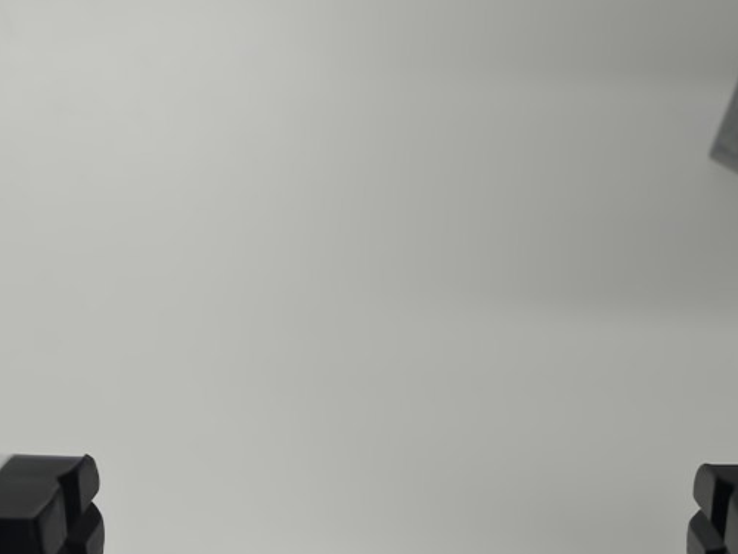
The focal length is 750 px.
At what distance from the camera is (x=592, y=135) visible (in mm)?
367

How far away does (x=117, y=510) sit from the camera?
45.6cm

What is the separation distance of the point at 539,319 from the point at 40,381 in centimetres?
27.8

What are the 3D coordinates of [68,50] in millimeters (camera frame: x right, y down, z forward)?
(-142, -107, 366)

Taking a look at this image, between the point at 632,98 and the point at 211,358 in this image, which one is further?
the point at 211,358

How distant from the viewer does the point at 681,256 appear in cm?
38.6

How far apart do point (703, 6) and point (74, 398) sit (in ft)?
1.263

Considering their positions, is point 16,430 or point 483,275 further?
point 16,430

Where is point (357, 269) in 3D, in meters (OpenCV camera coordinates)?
(-0.006, -0.004, 0.397)

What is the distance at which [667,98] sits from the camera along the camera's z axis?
1.178 feet

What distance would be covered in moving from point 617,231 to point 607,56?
3.45 inches

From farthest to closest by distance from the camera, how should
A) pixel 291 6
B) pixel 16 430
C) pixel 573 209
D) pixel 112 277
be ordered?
1. pixel 16 430
2. pixel 112 277
3. pixel 573 209
4. pixel 291 6

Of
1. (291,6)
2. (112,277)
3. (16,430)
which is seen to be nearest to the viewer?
(291,6)

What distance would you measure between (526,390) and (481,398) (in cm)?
2.5

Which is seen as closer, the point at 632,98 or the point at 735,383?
the point at 632,98

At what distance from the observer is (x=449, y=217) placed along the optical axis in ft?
1.263

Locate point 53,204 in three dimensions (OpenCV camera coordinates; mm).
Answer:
(-160, -37, 392)

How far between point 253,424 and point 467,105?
0.704 ft

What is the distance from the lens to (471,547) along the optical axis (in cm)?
45.6

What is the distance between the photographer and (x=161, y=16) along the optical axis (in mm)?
358

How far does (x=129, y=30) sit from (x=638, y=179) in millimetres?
258

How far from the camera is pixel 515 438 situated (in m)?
0.429

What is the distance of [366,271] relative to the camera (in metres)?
0.397
